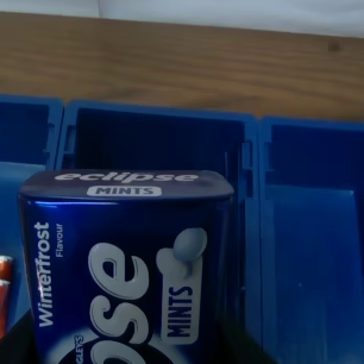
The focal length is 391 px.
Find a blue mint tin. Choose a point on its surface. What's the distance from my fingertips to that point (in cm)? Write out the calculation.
Where the fingertips would meet: pixel (137, 308), depth: about 9.9 cm
Blue mint tin: pixel (119, 287), depth: about 6.9 cm
Forward = object depth - fingertip depth = 6.9 - 9.9 = -3.0 cm
Right of the fingertips: about -0.3 cm
Down from the fingertips: about -1.3 cm
Straight-line distance = sqrt(forward^2 + right^2 + down^2) = sqrt((-3.0)^2 + (-0.3)^2 + (-1.3)^2) = 3.3 cm
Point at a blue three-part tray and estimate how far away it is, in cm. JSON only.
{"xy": [59, 122], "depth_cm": 19.5}
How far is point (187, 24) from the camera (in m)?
0.317
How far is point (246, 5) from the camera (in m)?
0.289
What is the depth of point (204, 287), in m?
0.070
